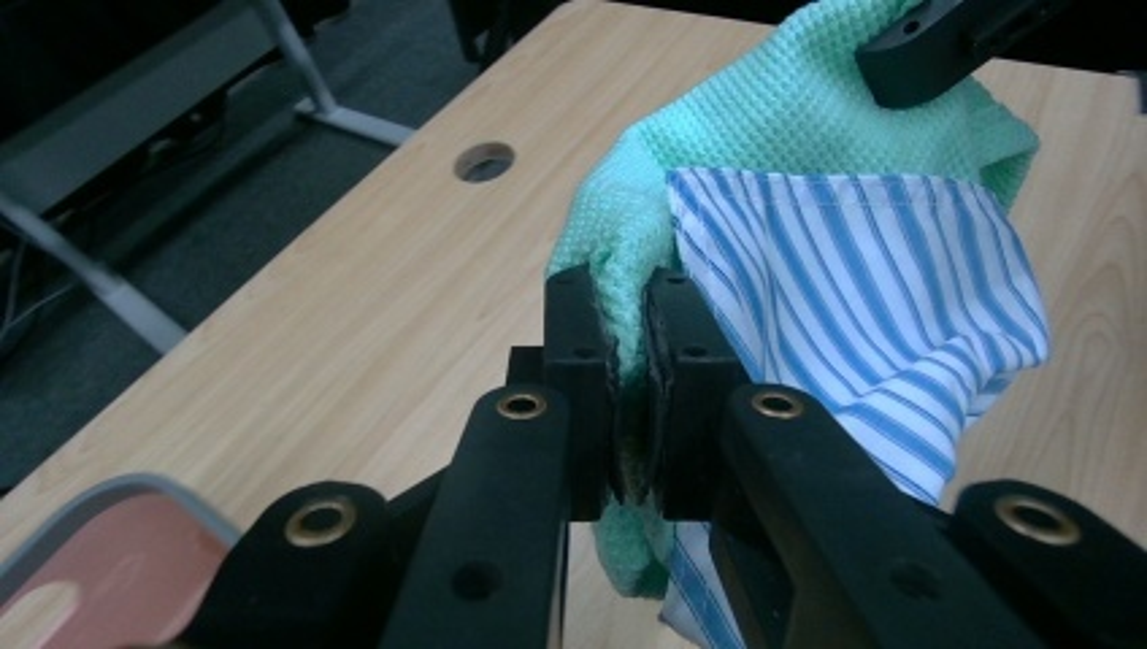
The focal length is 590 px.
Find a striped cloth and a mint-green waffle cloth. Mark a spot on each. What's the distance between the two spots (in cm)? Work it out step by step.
Striped cloth: at (861, 271), depth ≈ 12.9 cm
Mint-green waffle cloth: at (783, 114), depth ≈ 14.0 cm
Offset across the image ≈ 4.1 cm
Depth offset = 14.0 − 12.9 = 1.1 cm
Distance = √(offset across the image² + depth offset²) = √(4.1² + 1.1²) = 4.2 cm
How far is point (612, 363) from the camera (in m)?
0.091
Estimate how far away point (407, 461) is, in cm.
32.0
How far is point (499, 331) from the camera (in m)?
0.363
